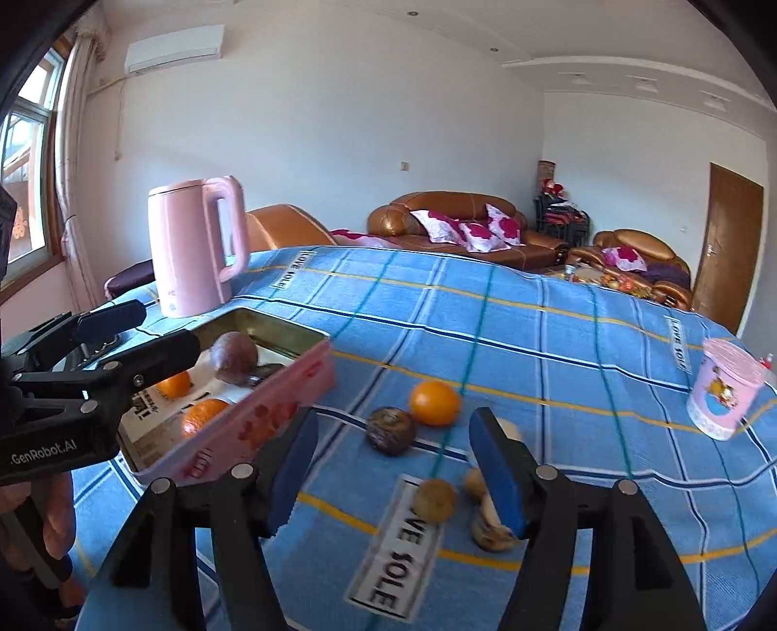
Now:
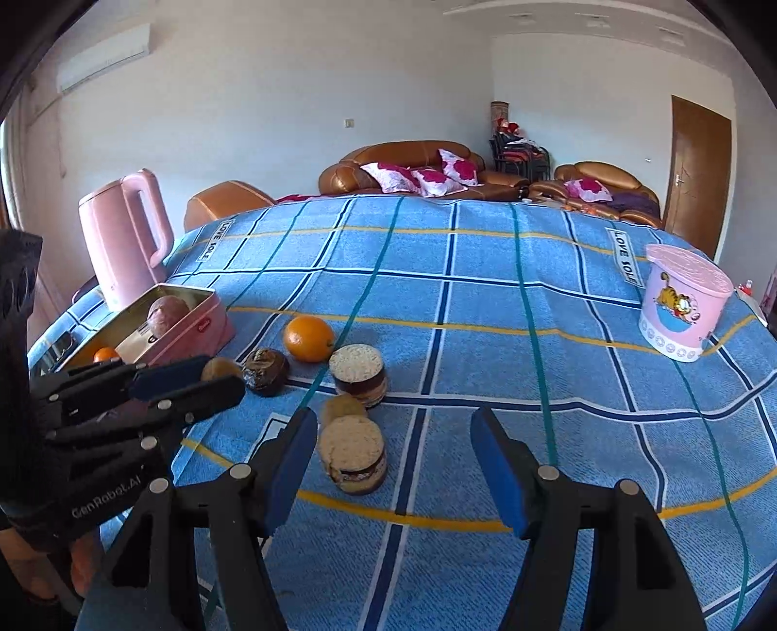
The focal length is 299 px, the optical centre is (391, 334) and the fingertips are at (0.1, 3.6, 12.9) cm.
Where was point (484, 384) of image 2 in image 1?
[585, 457]
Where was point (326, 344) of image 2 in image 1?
[454, 411]
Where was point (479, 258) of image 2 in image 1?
[566, 338]
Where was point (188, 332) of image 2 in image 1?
[299, 375]
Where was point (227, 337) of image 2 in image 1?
[331, 384]
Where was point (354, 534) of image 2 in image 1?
[499, 586]
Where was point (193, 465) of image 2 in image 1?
[319, 526]
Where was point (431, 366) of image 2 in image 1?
[543, 439]
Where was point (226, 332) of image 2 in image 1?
[331, 379]
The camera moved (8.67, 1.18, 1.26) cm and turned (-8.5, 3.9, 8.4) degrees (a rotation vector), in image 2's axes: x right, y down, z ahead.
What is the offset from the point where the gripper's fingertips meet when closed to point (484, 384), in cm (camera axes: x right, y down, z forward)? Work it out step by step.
In image 1: (585, 457)
Lens distortion: too large to triangulate
Estimated depth ≈ 18.9 cm
Right of the camera ≈ 6.1 cm
Down from the camera ≈ 3.3 cm
From the fingertips = (right, down, depth) - fingertips = (6.1, 3.3, 18.9) - (0.1, 3.6, 12.9) = (6.0, -0.3, 6.0) cm
Between the fingers? no
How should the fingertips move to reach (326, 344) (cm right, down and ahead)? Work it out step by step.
In image 1: (454, 411)
Lens distortion: small
Without the rotation = (454, 411) rotated by (8.5, -3.9, -8.4) degrees = (439, 356)
Shift in x = 439 - 326 = 113 px
Pixels from centre = 439 - 391 = 48 px
Depth = (focal length · move right - pixels from centre · move ahead) / shift = (299 · 8.67 - 48 · 1.26) / 113 = (2592.33 - 60.48) / 113 = 2531.85 / 113 = 22.4 cm
Right of the camera = (x - centre x) · depth / focal length = (326 - 391) · 22.4 / 299 = -4.9 cm
Down from the camera = (y - centre y) · depth / focal length = (344 - 334) · 22.4 / 299 = 0.7 cm
From the fingertips = (right, down, depth) - fingertips = (-4.9, 0.7, 22.4) - (0.1, 3.6, 12.9) = (-5.0, -2.9, 9.5) cm
Between the fingers? no
